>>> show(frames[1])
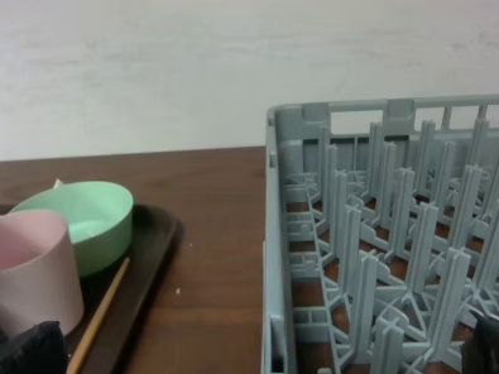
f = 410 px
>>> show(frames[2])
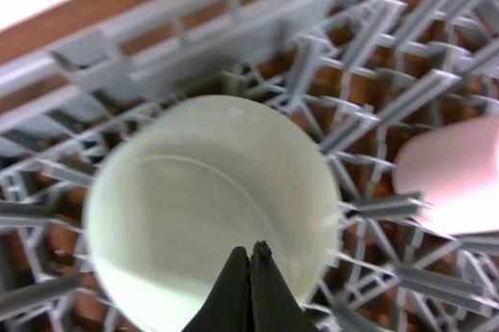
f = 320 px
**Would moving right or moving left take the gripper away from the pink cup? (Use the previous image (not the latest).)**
Right.

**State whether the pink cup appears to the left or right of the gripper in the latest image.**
Right.

